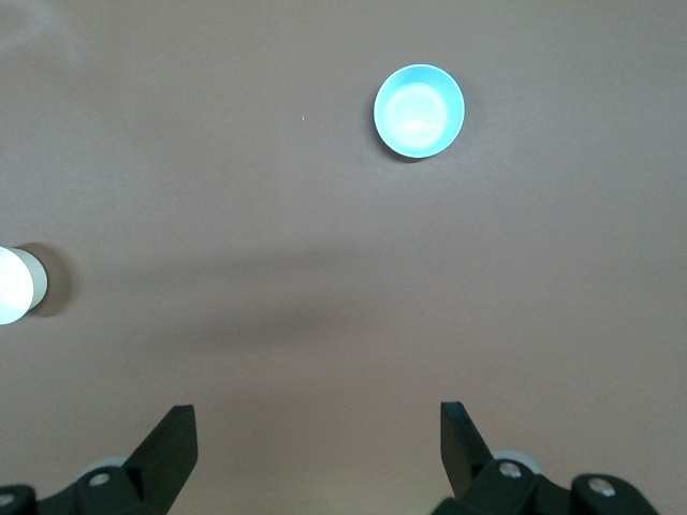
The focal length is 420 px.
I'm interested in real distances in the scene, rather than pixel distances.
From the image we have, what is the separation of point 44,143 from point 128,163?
0.129 meters

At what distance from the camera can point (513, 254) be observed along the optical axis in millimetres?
612

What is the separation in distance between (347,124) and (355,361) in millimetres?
355

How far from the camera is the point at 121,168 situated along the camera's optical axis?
61.5 centimetres

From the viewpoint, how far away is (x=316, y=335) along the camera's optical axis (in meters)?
0.643

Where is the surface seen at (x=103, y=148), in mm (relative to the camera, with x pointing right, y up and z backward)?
(-360, 164, -611)

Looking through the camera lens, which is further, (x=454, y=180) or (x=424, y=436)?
(x=424, y=436)

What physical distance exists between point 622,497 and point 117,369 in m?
0.728

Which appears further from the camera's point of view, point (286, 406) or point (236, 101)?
point (286, 406)

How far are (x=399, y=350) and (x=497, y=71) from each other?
0.428 meters

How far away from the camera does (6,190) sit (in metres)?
0.626

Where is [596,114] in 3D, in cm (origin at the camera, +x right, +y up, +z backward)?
(35.1, 20.4, -57.7)

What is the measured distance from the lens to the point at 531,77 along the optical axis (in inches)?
22.60

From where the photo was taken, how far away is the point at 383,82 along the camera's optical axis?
584 millimetres

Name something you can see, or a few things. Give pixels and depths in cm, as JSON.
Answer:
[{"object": "blue bowl", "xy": [419, 111], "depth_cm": 58.6}]

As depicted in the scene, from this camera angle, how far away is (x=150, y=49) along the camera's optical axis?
58.7cm

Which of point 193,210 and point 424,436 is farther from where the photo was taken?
point 424,436

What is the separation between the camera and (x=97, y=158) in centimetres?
61.4
